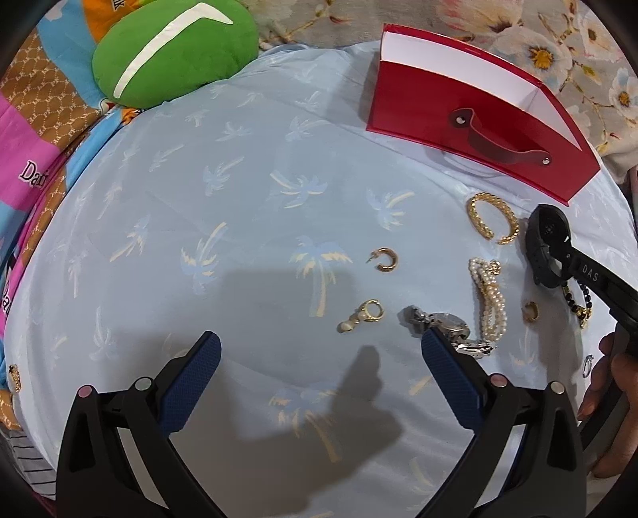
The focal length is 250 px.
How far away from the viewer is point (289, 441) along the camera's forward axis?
4.46 inches

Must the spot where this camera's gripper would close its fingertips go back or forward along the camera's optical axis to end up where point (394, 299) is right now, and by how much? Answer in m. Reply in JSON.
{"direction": "forward", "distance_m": 0.025}

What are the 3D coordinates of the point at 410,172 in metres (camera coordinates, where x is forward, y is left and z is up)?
(0.214, -0.088, 0.083)

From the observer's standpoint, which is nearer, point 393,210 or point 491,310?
point 491,310

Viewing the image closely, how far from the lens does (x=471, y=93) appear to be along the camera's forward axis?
0.540ft

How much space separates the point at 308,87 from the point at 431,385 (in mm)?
392

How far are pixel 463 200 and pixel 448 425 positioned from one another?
0.191 m

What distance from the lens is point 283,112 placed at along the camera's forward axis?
0.865 feet

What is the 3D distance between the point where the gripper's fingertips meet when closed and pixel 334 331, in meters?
0.021

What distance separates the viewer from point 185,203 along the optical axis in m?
0.196

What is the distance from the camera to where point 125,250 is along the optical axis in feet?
0.568

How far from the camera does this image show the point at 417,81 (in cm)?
17.8

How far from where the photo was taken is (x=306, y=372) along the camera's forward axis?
0.440 feet

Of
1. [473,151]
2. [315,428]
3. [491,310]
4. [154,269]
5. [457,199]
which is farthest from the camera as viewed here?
[473,151]

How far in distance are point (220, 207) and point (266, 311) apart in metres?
0.101

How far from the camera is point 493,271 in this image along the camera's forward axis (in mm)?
155

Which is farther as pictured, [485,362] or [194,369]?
[485,362]

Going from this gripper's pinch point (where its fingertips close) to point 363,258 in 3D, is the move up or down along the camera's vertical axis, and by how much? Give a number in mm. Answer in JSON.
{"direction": "up", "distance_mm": 35}

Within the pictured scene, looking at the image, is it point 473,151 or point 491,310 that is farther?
point 473,151

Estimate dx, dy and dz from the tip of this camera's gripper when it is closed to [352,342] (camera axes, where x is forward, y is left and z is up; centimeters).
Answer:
(1.2, -2.1, -1.6)

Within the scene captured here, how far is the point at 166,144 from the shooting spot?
0.248 metres

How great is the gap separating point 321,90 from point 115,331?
382mm

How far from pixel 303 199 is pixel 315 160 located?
0.052 metres

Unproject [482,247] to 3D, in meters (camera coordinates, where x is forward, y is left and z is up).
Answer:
(0.176, -0.139, 0.010)

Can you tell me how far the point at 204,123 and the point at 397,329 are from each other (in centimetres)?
32.5

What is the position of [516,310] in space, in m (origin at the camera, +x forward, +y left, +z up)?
(0.148, -0.161, -0.042)

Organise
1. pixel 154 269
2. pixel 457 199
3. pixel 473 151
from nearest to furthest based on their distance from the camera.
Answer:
pixel 154 269 → pixel 457 199 → pixel 473 151
